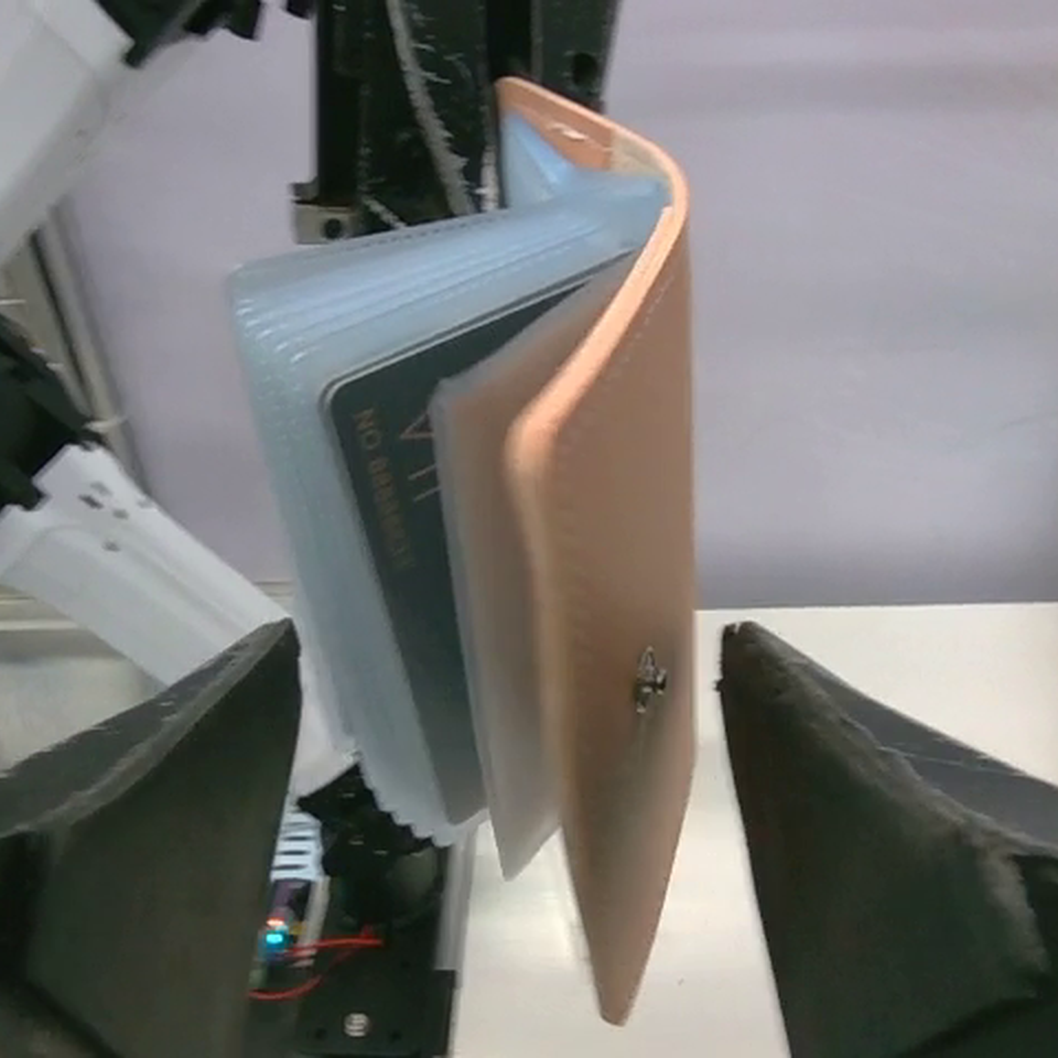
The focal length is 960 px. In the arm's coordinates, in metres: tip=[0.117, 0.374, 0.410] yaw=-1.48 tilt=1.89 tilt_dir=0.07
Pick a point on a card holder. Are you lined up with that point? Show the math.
Card holder: pixel (349, 307)
Where the gripper would land if it went straight down: (507, 639)
Gap right in the image ≈ -0.016 m
Gap up in the image ≈ -0.008 m, after correcting for the viewing angle (in raw pixels, the point is above the landing spot)
Image right, in the arm's axes = (cos(yaw), sin(yaw)) = (cos(-1.48), sin(-1.48)) = (0.091, -0.996)
Image up, in the arm's axes = (-sin(yaw), cos(yaw)) = (0.996, 0.091)
Move = gap right * image right + gap up * image up = -0.016 * (0.091, -0.996) + (-0.008) * (0.996, 0.091) = (-0.009, 0.015) m
Goal = tip + move = (0.117, 0.374) + (-0.009, 0.015) = (0.108, 0.389) m
Length of the move = sqrt((-0.009)^2 + 0.015^2) = 0.017 m
Lined up (within 0.02 m)? 0.017 < 0.02, so yes
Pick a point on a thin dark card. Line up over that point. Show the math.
Thin dark card: pixel (375, 402)
Where the gripper would land if it went straight down: (507, 639)
Gap right in the image ≈ -0.013 m
Gap up in the image ≈ -0.017 m, after correcting for the viewing angle (in raw pixels, the point is above the landing spot)
Image right, in the arm's axes = (cos(yaw), sin(yaw)) = (cos(-1.48), sin(-1.48)) = (0.091, -0.996)
Image up, in the arm's axes = (-sin(yaw), cos(yaw)) = (0.996, 0.091)
Move = gap right * image right + gap up * image up = -0.013 * (0.091, -0.996) + (-0.017) * (0.996, 0.091) = (-0.018, 0.011) m
Goal = tip + move = (0.117, 0.374) + (-0.018, 0.011) = (0.099, 0.385) m
Length of the move = sqrt((-0.018)^2 + 0.011^2) = 0.021 m
Lined up before moving (within 0.02 m)? 0.021 >= 0.02, so no
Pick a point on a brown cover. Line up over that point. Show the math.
Brown cover: pixel (596, 450)
Where the gripper would land if it went straight down: (507, 639)
Gap right in the image ≈ 0.012 m
Gap up in the image ≈ -0.026 m, after correcting for the viewing angle (in raw pixels, the point is above the landing spot)
Image right, in the arm's axes = (cos(yaw), sin(yaw)) = (cos(-1.48), sin(-1.48)) = (0.091, -0.996)
Image up, in the arm's axes = (-sin(yaw), cos(yaw)) = (0.996, 0.091)
Move = gap right * image right + gap up * image up = 0.012 * (0.091, -0.996) + (-0.026) * (0.996, 0.091) = (-0.025, -0.014) m
Goal = tip + move = (0.117, 0.374) + (-0.025, -0.014) = (0.092, 0.360) m
Length of the move = sqrt((-0.025)^2 + (-0.014)^2) = 0.029 m
Lined up before moving (within 0.02 m)? 0.029 >= 0.02, so no
